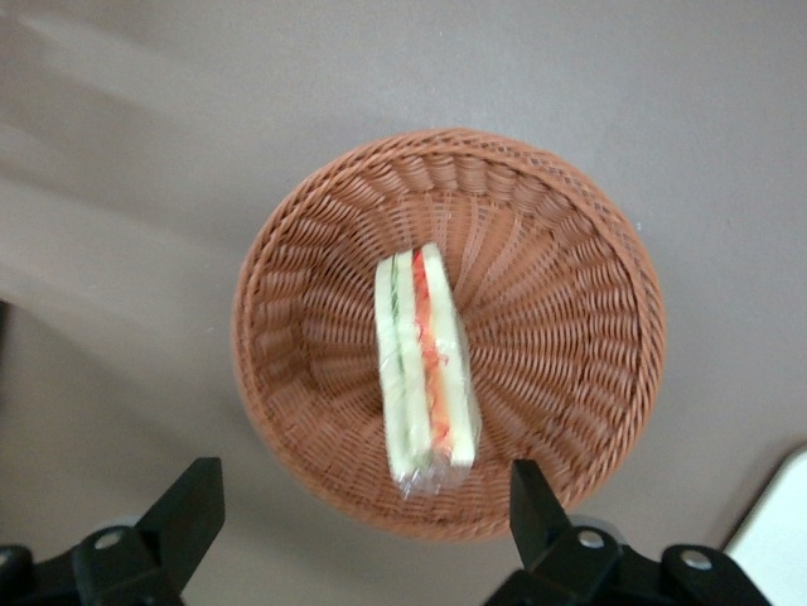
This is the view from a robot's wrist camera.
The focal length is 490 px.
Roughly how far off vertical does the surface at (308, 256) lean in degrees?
roughly 28 deg
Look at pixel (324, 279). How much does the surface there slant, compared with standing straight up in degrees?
roughly 84 deg
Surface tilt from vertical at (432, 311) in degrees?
roughly 48 deg
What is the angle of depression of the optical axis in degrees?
roughly 76 deg
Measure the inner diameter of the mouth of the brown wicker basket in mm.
roughly 273 mm
